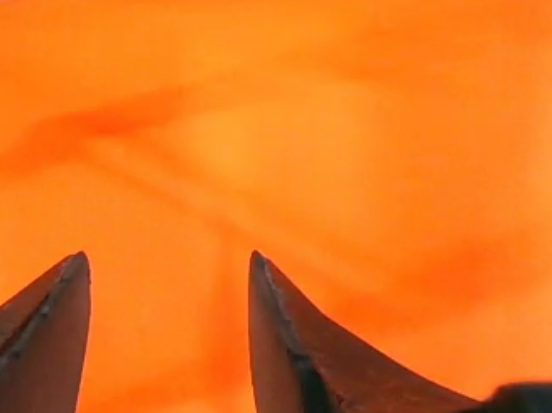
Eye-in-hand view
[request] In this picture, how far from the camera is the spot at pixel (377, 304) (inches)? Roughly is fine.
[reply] 11
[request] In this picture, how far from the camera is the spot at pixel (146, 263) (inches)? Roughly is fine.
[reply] 11
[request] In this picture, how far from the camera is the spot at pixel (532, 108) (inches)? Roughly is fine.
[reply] 10
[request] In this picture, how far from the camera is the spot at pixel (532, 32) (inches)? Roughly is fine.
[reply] 10
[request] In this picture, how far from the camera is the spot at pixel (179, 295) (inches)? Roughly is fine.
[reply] 11
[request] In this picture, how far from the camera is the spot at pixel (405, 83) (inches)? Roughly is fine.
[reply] 10
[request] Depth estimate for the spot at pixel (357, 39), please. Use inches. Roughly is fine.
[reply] 10
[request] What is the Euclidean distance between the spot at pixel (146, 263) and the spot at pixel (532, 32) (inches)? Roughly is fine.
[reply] 7
